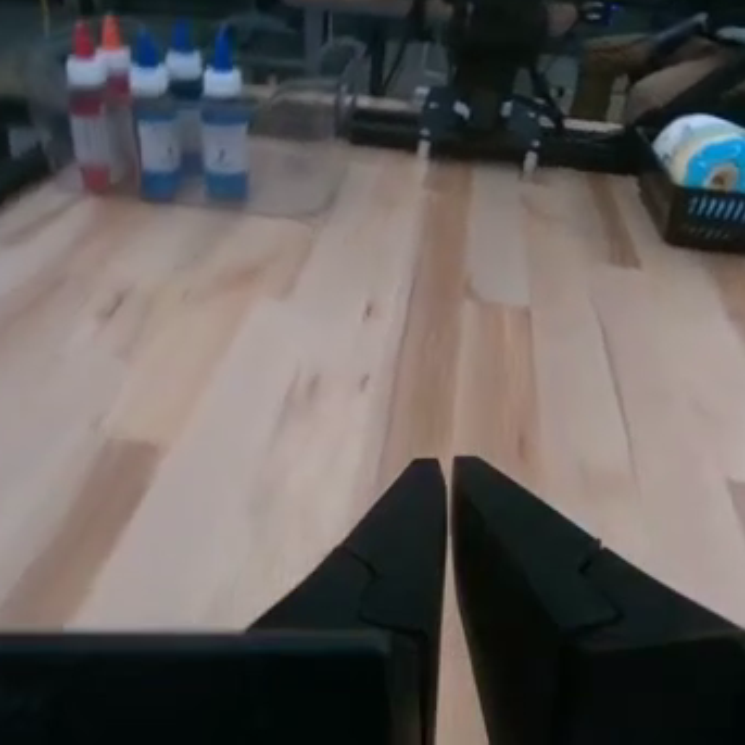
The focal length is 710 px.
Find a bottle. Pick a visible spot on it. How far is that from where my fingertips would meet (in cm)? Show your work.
Where the fingertips would meet: pixel (454, 484), depth ≈ 11.0 cm
Bottle: pixel (155, 105), depth ≈ 52.8 cm
Ahead = object depth - fingertip depth = 52.8 - 11.0 = 41.8 cm
Right of the fingertips ≈ -18.6 cm
Down from the fingertips ≈ -21.2 cm
Distance = sqrt(ahead^2 + right^2 + down^2) = sqrt(41.8^2 + (-18.6)^2 + (-21.2)^2) = 50.4 cm
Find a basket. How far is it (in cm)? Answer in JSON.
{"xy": [728, 222], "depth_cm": 54.7}
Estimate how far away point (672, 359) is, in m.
0.427
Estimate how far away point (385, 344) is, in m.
0.418
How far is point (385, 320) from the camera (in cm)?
44.3
